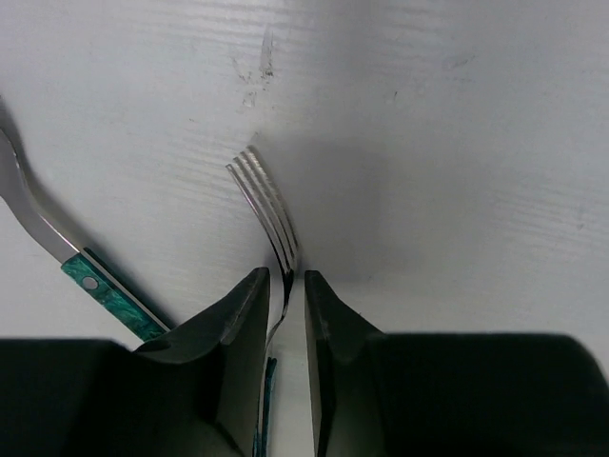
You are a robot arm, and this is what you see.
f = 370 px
### After turning the image 90 degrees counterclockwise, is the green-handled spoon located at (x=81, y=266) below or above the fork located at (x=245, y=168)?
[A] above
[B] below
B

### Printing this photo line by line beginning at the top, would the fork located at (x=245, y=168) start printing earlier than the green-handled spoon located at (x=81, y=266)?
[A] no
[B] yes
B

### If the arm is centered on the fork located at (x=245, y=168) and needs to be centered on the green-handled spoon located at (x=81, y=266), does it move right or left in the camera view?
[A] right
[B] left
B

